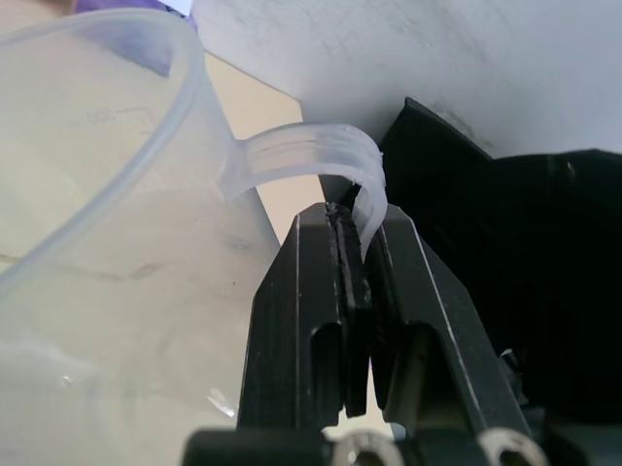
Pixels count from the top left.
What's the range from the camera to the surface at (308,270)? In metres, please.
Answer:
Roughly 0.063 metres from the viewpoint.
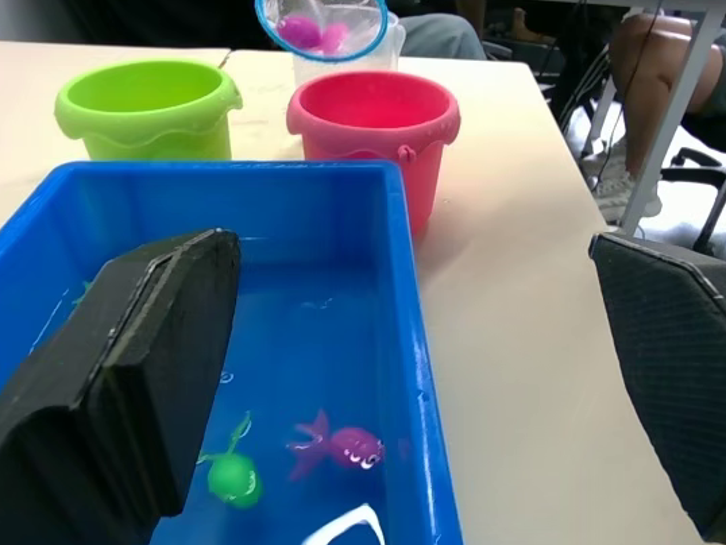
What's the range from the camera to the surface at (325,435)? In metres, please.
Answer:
Roughly 0.227 metres from the viewpoint.
